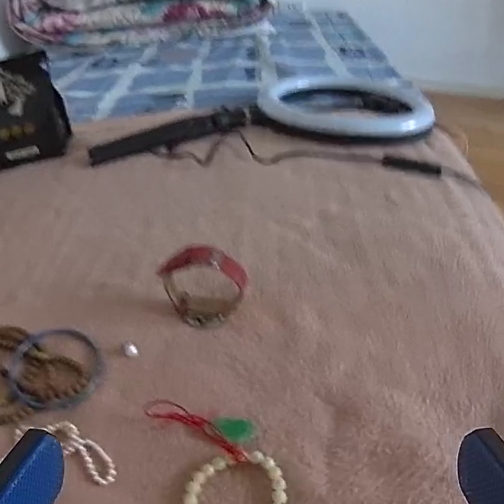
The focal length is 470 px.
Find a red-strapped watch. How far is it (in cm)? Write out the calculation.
Pixel: (213, 306)
Opposite edges: (174, 254), (232, 312)
Span in the image = √((232 − 174)² + (312 − 254)²) = 82 px
Actual span ≈ 5.9 cm
Distance = focal length × actual span ÷ span in the image = 470 × 5.9 ÷ 82 = 33.8 cm
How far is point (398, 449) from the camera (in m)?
0.259
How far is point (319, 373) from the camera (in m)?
0.304
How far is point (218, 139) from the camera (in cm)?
57.2
